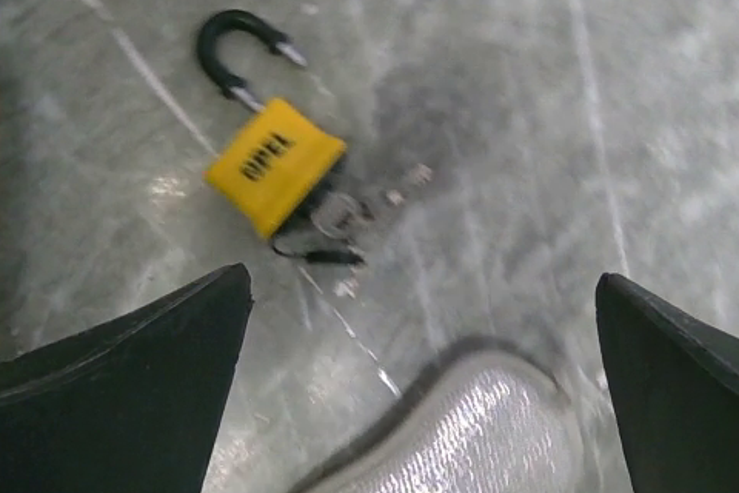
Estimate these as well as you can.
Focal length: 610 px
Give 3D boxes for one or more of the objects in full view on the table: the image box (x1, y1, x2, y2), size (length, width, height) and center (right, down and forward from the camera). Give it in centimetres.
- yellow padlock: [196, 9, 346, 240], [8.6, 5.1, 3.2], [-4.5, -5.1, 24.3] cm

